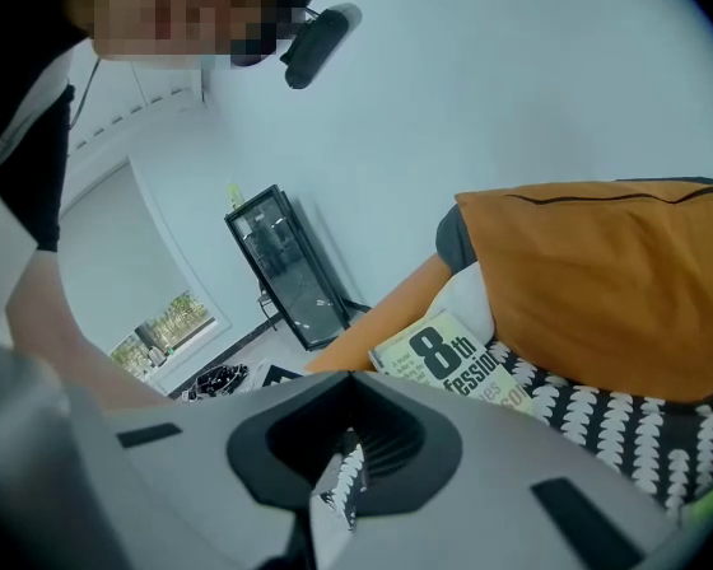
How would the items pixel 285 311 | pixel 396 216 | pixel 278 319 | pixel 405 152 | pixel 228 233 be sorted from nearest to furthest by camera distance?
pixel 405 152 < pixel 396 216 < pixel 285 311 < pixel 228 233 < pixel 278 319

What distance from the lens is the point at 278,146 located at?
0.965 metres

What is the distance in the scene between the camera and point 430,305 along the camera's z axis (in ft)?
1.324

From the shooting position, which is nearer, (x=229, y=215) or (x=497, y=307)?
(x=497, y=307)

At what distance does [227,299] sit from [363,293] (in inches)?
58.38

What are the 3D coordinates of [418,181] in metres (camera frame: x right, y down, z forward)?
(0.193, -0.323, 0.543)

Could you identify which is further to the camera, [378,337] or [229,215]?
[229,215]

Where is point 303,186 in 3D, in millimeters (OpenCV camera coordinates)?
(-305, -569, 1020)

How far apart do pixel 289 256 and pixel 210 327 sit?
146.1cm

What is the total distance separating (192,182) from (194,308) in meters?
1.317

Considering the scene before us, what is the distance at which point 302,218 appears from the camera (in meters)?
1.267

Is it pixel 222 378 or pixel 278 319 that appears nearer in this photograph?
pixel 222 378

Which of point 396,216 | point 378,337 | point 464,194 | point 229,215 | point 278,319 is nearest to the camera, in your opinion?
point 464,194

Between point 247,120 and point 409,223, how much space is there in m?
1.410

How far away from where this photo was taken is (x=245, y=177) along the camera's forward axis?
165.1 centimetres

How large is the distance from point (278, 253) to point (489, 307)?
1.050m

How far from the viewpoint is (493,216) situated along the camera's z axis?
0.247m

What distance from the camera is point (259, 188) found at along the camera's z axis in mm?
1530

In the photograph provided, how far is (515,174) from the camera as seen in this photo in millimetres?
329

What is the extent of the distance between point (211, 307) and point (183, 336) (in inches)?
22.05

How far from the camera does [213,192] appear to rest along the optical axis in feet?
5.126

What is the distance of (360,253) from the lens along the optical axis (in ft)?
3.322

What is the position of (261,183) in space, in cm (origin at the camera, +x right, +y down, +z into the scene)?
(-81.0, -86.0, 143.6)
